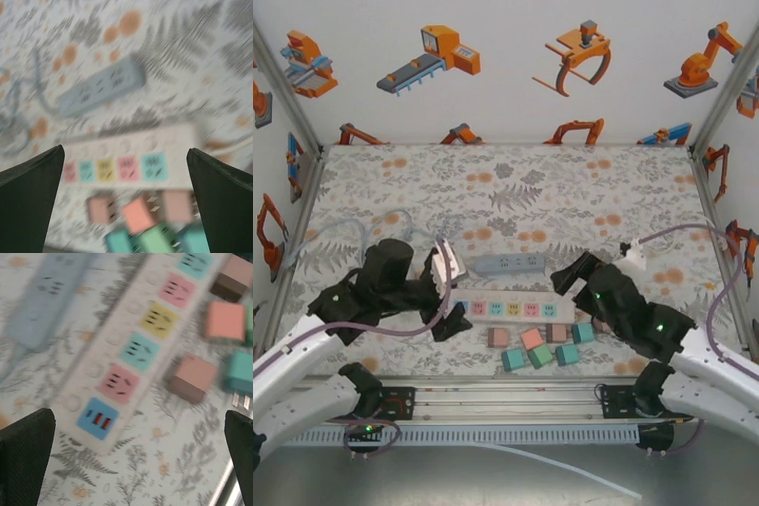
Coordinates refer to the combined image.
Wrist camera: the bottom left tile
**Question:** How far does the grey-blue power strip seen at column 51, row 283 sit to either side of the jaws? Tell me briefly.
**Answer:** 10.1 cm to the left, approximately.

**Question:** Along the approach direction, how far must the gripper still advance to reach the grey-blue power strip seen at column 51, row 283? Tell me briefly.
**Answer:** 20.5 cm from the fingertips.

